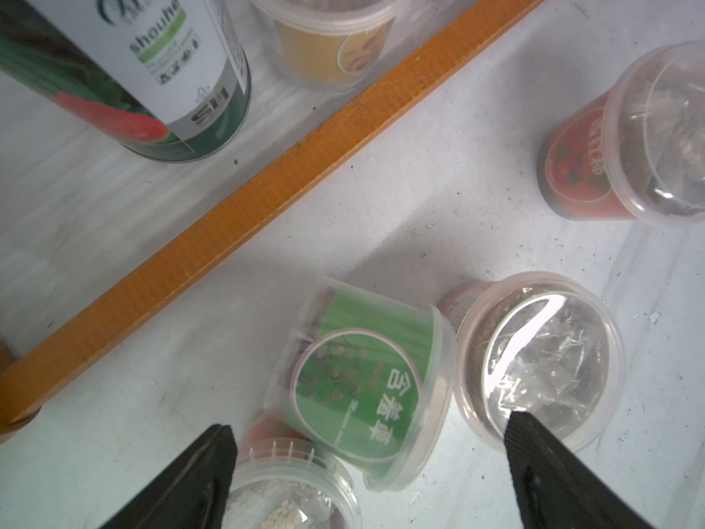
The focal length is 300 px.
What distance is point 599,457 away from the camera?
207mm

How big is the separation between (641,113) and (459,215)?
0.280 ft

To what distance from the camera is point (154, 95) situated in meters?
0.093

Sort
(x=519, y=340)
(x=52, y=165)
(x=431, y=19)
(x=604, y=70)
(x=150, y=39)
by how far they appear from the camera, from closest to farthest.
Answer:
(x=150, y=39) → (x=519, y=340) → (x=52, y=165) → (x=431, y=19) → (x=604, y=70)

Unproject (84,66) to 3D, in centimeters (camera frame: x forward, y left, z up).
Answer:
(7.4, 6.8, 4.7)

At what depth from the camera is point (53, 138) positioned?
5.66 inches

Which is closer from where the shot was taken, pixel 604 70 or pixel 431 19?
pixel 431 19

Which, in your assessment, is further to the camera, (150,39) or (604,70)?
(604,70)

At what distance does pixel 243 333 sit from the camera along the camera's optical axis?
0.163m

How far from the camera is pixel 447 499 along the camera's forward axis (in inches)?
7.43

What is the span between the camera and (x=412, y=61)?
152 millimetres

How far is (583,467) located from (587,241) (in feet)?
0.542

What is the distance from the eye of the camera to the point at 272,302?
16.4cm

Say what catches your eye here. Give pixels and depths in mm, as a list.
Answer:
- tilted green cup (355,380): 112 mm

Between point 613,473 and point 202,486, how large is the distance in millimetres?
274

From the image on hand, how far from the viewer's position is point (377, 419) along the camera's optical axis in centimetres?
11.0

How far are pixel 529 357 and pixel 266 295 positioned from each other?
129mm

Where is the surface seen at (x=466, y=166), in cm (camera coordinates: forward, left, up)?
(17.9, -6.8, 5.5)
